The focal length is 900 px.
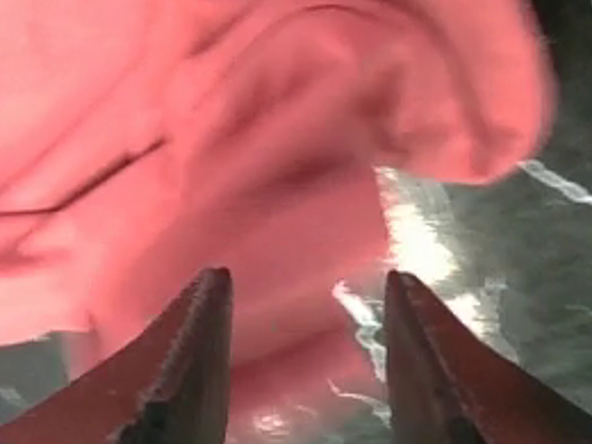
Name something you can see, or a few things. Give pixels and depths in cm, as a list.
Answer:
- shirt [331, 55]: 21.1 cm

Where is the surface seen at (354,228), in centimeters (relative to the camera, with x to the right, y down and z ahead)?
(1.4, 0.2, 22.0)

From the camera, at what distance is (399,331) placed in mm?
133

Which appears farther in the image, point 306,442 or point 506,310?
point 306,442

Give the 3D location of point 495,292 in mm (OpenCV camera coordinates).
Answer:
(57, 20, 254)

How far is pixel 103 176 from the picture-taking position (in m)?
0.262

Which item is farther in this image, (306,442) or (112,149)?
(306,442)

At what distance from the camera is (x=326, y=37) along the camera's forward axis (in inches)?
8.25

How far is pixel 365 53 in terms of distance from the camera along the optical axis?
0.684 feet

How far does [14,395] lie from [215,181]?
0.143 metres

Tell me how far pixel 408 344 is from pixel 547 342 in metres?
0.146

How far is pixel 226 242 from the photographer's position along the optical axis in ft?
0.763

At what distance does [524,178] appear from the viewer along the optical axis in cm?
23.5

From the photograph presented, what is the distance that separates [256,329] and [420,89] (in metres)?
0.074

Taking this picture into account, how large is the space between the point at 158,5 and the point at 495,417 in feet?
0.560

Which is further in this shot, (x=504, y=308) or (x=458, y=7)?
(x=504, y=308)

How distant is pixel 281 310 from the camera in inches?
8.99

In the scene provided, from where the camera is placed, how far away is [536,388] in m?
0.098
